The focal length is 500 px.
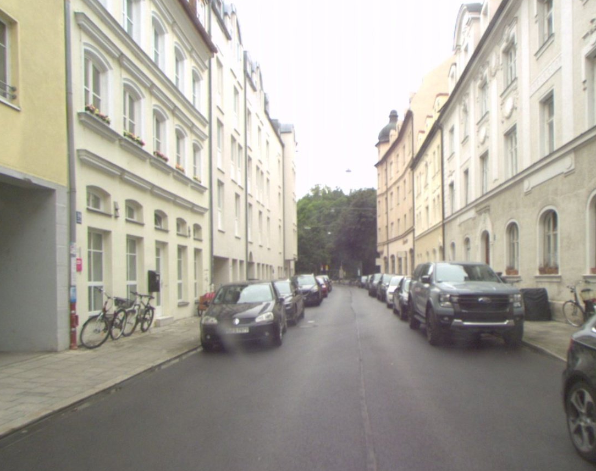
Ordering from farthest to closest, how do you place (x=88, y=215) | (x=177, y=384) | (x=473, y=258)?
(x=473, y=258) → (x=88, y=215) → (x=177, y=384)

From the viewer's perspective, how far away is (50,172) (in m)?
10.0

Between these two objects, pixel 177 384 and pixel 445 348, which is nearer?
pixel 177 384

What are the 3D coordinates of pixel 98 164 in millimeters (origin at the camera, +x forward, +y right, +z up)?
(11725, -4295, 1511)

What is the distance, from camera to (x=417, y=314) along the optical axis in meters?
12.7

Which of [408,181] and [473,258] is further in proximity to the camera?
[408,181]

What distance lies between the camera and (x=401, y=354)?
965 cm

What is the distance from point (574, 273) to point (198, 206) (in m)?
13.2

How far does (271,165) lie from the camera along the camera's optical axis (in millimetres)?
37593

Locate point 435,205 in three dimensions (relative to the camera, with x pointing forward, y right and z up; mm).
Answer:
(34393, 9703, 2007)

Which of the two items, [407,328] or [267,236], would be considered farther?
[267,236]

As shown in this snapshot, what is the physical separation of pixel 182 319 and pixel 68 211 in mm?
7369

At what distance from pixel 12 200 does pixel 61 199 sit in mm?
802

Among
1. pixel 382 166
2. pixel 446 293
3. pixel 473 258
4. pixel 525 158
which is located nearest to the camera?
pixel 446 293

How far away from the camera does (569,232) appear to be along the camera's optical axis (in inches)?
503

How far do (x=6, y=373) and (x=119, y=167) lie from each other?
233 inches

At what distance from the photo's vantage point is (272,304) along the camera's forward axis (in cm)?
1158

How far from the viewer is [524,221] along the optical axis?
53.6ft

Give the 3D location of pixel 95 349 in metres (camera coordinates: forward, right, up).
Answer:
(10.99, -4.23, -2.47)

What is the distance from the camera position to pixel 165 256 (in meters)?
16.2

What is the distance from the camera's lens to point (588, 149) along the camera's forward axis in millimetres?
11806

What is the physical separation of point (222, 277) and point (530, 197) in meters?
14.3

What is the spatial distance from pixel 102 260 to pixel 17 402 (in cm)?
563
